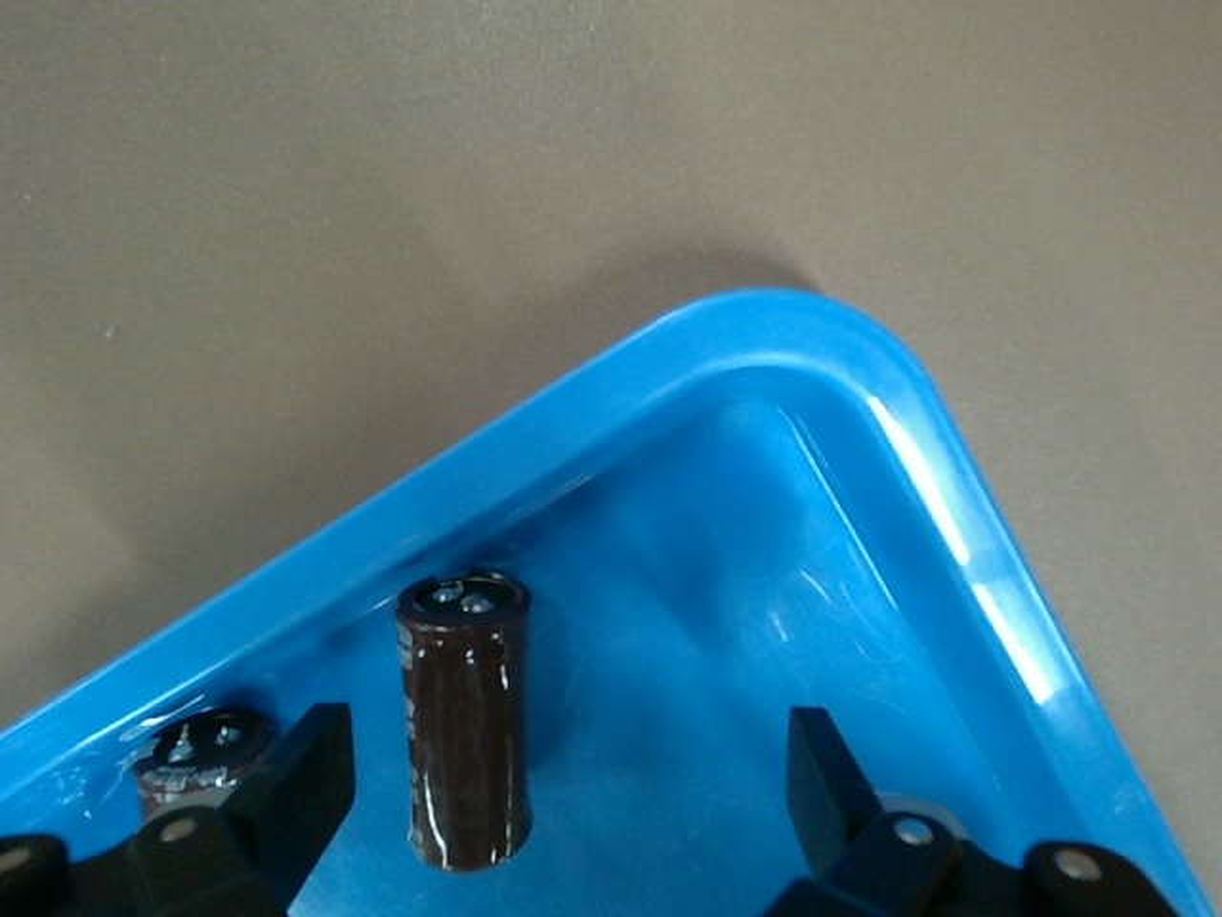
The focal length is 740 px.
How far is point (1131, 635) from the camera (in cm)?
17.5
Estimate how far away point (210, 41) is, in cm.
15.3
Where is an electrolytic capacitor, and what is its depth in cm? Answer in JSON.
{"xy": [461, 625], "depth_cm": 15.1}
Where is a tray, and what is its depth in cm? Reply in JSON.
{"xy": [745, 516], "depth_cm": 17.1}
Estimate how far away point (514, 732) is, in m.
0.161
